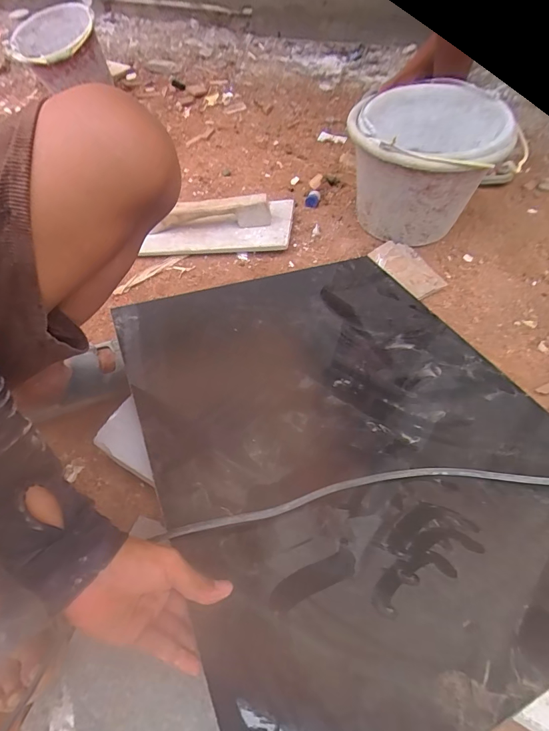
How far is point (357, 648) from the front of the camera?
0.307m

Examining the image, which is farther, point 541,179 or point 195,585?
point 541,179

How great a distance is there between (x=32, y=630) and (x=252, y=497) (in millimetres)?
282

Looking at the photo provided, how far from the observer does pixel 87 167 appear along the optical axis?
11.09 inches

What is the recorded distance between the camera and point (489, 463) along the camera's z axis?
0.430 metres

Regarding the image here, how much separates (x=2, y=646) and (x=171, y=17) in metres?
2.262

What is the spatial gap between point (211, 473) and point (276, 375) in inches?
6.33

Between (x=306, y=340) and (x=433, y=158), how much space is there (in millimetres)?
338

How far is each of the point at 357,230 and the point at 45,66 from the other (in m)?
1.147

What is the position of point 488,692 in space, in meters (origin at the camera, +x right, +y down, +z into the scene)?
(0.162, 0.248, 0.294)

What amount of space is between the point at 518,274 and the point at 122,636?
836mm

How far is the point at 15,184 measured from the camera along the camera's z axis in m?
0.280

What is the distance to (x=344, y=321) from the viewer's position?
0.610 meters

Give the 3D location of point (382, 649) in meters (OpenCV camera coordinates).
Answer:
(0.086, 0.225, 0.307)

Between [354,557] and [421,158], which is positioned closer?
[354,557]

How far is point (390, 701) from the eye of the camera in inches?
11.23

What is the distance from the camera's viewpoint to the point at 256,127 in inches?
48.13

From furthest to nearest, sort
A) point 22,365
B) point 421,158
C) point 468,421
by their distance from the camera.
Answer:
point 421,158
point 468,421
point 22,365

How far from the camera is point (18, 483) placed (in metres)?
0.282

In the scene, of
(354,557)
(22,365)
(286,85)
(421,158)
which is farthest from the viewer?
(286,85)

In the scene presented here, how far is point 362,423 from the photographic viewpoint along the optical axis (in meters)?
0.463

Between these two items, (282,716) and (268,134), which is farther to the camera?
(268,134)

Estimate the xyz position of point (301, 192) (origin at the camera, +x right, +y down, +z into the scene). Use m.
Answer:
(0.064, -0.413, 0.927)
